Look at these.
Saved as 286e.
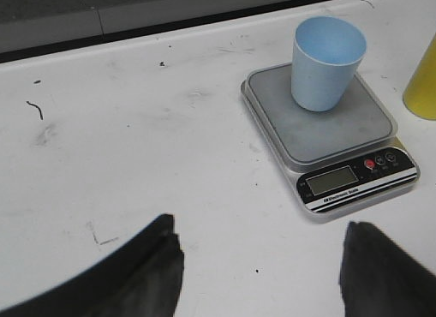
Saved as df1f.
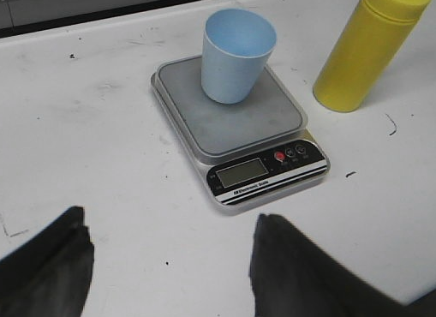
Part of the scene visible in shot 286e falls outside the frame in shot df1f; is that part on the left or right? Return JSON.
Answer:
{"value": "left"}
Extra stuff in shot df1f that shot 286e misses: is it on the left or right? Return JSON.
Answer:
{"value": "right"}
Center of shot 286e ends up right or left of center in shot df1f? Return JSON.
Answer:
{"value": "left"}
